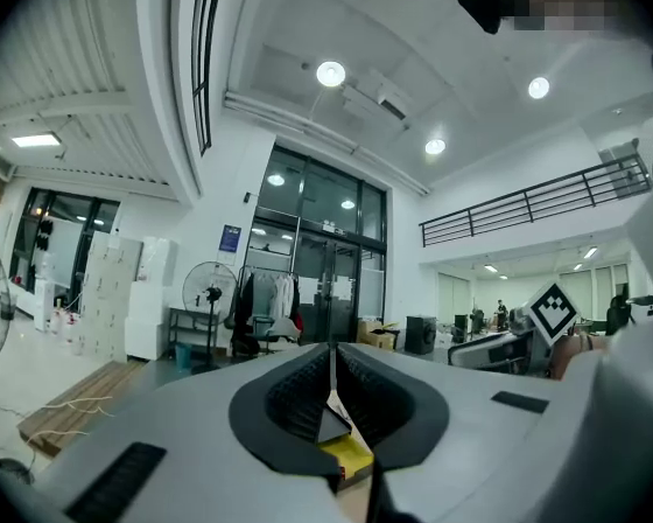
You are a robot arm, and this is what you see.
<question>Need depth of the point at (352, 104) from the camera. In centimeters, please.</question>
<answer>330.4 cm.</answer>
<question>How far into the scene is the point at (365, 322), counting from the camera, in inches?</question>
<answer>159.6 in.</answer>
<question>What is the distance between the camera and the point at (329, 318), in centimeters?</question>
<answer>411.2 cm.</answer>
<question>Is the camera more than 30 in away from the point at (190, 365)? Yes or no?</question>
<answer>Yes.</answer>
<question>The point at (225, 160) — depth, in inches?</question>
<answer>119.8 in.</answer>
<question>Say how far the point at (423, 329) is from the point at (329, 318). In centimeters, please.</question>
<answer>241.4 cm.</answer>
